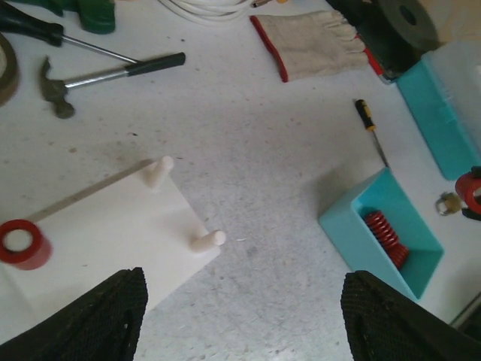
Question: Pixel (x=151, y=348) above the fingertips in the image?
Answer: No.

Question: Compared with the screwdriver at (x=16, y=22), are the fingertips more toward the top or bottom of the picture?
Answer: Bottom.

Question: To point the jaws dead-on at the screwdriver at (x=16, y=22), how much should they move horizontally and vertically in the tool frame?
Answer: Left 231 millimetres; up 92 millimetres.

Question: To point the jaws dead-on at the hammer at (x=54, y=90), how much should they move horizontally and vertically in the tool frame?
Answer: Left 193 millimetres; up 31 millimetres.

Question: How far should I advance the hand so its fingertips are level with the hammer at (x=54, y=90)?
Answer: 227 millimetres.

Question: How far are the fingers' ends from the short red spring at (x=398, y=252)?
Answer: 394 millimetres.

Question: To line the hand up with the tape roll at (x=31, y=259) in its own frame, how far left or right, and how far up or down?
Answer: Left 150 millimetres; down 62 millimetres.

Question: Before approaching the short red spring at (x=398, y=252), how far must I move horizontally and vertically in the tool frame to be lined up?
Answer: Right 216 millimetres; down 196 millimetres.

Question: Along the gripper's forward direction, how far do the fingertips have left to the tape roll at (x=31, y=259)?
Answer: 85 millimetres.

